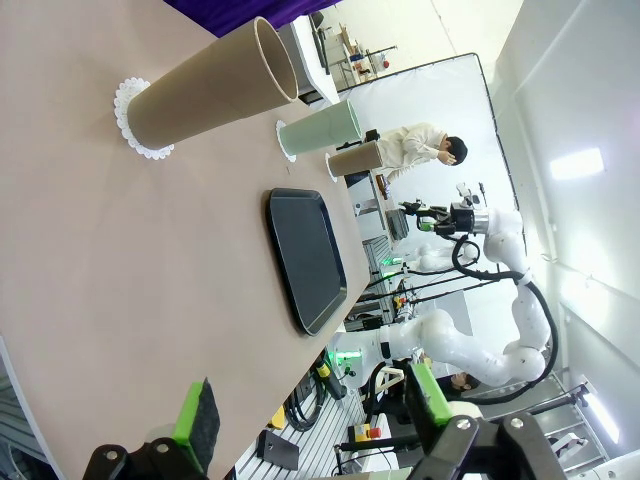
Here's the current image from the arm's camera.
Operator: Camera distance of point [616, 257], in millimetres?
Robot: roughly 2430 mm
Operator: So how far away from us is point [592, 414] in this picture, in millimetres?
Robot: roughly 2430 mm
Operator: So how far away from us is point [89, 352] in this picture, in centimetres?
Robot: roughly 21.9 cm
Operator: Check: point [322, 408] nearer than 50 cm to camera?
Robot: no
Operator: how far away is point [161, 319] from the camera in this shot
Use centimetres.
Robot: roughly 30.2 cm
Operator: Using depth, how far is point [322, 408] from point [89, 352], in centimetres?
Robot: roughly 84.8 cm
